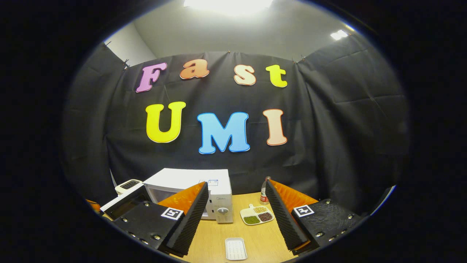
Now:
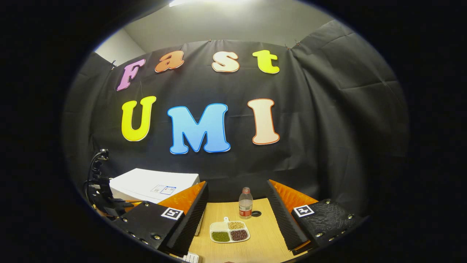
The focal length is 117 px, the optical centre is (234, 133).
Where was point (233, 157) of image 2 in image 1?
[252, 156]
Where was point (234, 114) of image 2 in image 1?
[253, 121]
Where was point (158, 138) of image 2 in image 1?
[186, 140]
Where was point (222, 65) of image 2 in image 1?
[242, 78]
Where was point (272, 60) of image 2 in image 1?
[281, 75]
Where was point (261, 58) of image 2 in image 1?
[272, 72]
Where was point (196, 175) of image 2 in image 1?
[226, 170]
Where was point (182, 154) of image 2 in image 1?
[210, 153]
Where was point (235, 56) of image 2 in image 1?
[252, 70]
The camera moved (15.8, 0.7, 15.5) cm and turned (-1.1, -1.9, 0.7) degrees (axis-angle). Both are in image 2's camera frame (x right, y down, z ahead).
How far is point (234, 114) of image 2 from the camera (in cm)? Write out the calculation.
In image 1: (253, 121)
Lens distortion: small
Corrected for the turn = (253, 121) rotated by (1.1, 1.9, -0.7) degrees = (257, 118)
Disparity in x = 257 - 234 = 23 px
Pixels from centre = 257 - 234 = 23 px
Depth = (focal length · move right - pixels from centre · move ahead) / disparity = (117 · 15.8 - 23 · 15.5) / 23 = (1848.6 - 356.5) / 23 = 1492.1 / 23 = 64.9 cm
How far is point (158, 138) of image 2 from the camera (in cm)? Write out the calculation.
In image 1: (186, 140)
Lens distortion: too large to triangulate
Depth ≈ 56.6 cm
